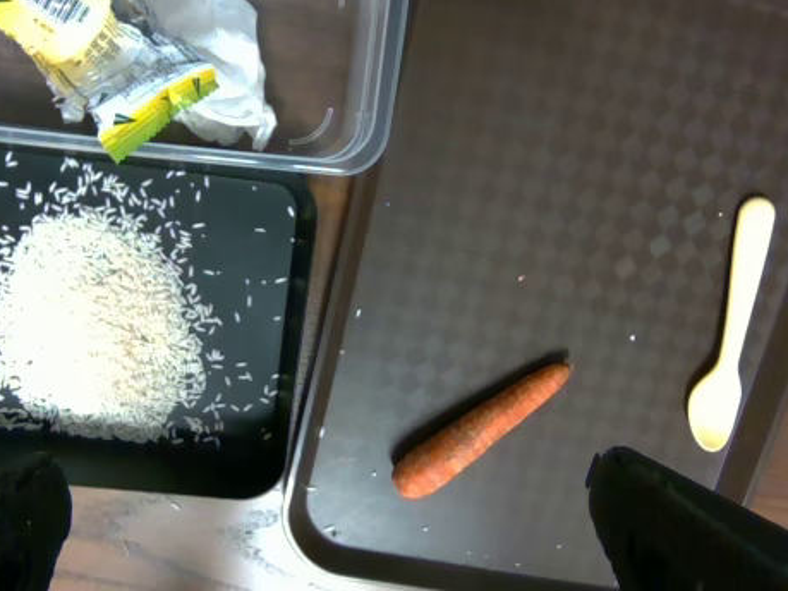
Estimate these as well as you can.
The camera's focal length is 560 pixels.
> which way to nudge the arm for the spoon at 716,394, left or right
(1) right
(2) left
1
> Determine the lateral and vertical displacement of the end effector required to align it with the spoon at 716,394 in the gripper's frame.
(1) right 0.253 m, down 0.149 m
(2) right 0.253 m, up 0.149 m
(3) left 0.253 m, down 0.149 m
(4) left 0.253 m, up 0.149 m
1
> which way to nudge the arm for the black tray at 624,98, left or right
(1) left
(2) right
2
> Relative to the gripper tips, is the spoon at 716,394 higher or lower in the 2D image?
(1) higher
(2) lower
1
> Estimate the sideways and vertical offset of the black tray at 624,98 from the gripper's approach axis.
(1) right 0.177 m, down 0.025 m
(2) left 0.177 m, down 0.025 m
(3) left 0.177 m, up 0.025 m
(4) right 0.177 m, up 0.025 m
4
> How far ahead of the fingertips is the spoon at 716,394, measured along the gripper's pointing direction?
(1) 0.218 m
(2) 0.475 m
1
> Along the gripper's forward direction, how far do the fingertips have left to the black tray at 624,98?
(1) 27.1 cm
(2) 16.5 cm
1
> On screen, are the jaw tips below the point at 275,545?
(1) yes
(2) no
2
